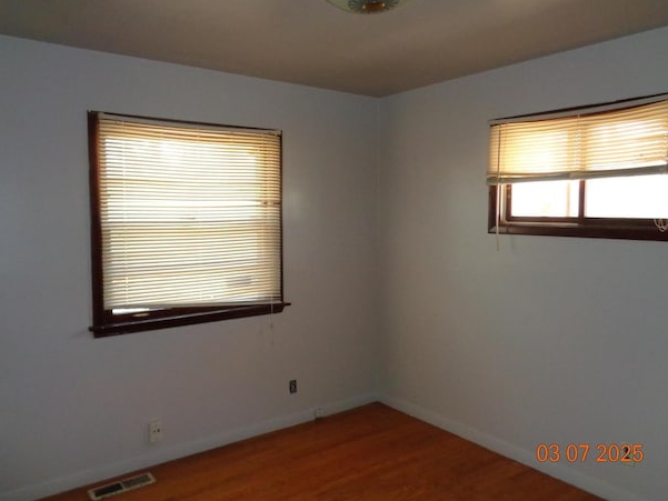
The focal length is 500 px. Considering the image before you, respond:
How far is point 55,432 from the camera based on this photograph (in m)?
2.82

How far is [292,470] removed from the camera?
3.11m

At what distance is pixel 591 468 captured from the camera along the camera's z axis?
284 cm

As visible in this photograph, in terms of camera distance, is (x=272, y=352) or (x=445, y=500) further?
(x=272, y=352)

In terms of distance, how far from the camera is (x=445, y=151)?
3.59 metres

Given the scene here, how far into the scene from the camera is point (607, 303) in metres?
2.74

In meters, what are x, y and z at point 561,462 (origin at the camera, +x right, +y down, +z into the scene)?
(1.35, 1.26, 2.98)

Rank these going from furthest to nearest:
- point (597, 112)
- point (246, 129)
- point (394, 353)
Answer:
point (394, 353) > point (246, 129) > point (597, 112)

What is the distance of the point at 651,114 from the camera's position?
2.53m

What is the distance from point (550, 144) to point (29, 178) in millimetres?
2943

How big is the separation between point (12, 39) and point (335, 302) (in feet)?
8.65

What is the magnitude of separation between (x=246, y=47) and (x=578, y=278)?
229cm

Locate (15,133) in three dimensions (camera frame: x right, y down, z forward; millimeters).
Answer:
(-1682, -616, 2634)

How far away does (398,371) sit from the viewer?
13.4 feet

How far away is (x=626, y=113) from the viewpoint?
2630 millimetres

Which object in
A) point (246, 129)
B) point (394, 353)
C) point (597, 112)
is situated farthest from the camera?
point (394, 353)

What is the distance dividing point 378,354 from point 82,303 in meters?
2.35

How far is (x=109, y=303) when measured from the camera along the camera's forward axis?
2953 mm

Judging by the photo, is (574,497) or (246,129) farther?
(246,129)

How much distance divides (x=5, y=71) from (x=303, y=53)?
1.58 meters

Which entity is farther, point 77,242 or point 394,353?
point 394,353

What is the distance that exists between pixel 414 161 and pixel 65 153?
2360 mm

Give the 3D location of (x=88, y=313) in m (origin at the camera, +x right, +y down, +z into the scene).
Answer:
(-1.42, 0.37, 2.89)
